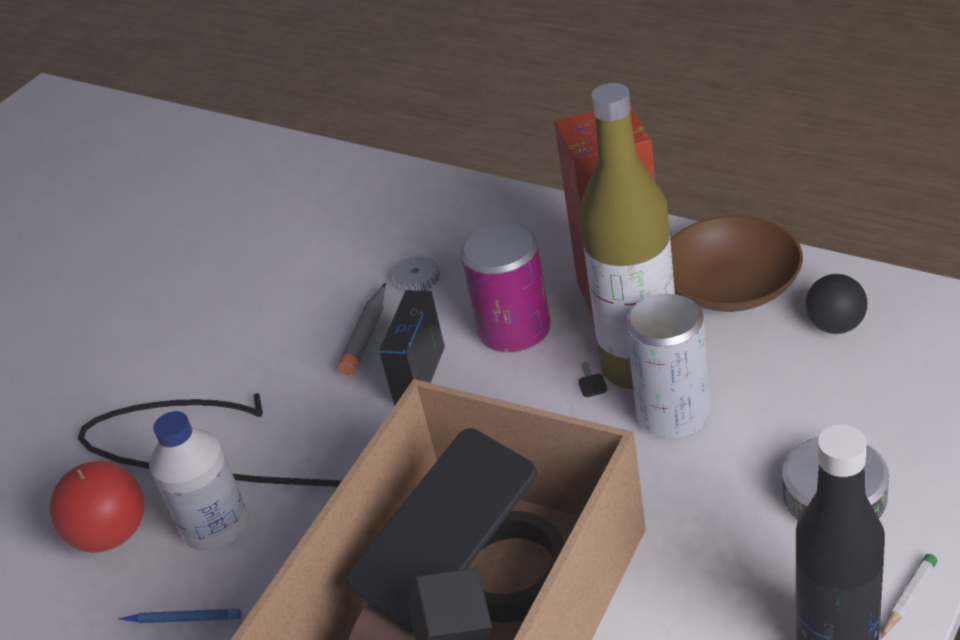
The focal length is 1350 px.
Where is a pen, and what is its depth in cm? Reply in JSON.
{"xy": [184, 616], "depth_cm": 113.6}
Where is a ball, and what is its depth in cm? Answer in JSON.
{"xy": [836, 303], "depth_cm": 123.8}
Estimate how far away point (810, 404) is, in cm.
121.4
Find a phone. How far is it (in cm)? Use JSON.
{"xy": [442, 521], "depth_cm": 103.8}
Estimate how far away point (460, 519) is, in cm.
103.4
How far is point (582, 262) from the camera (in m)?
1.318
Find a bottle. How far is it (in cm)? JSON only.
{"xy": [196, 483], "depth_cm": 114.3}
